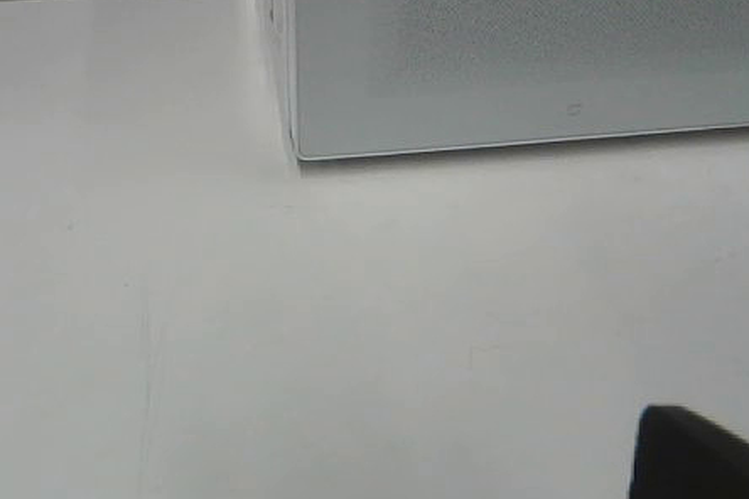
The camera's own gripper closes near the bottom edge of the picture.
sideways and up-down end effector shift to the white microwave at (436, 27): right 7.8 cm; up 3.7 cm
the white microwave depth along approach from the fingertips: 38.5 cm
